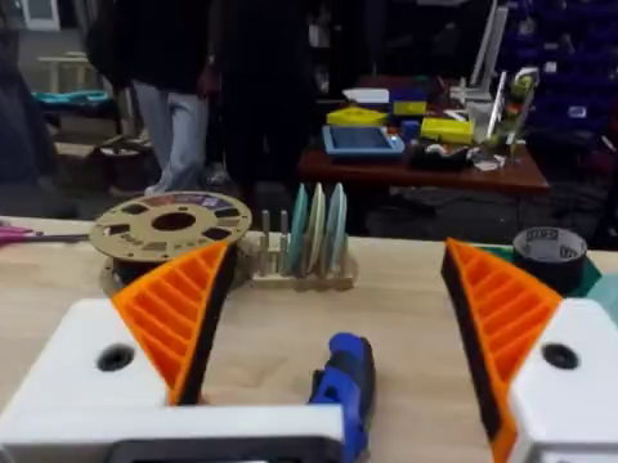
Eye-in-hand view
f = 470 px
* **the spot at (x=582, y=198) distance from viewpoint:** 293.9 centimetres
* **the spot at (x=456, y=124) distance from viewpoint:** 156.3 centimetres
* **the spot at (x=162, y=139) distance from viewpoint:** 223.0 centimetres
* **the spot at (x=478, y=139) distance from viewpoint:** 148.1 centimetres
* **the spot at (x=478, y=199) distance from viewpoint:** 295.3 centimetres
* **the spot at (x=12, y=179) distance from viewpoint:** 258.3 centimetres
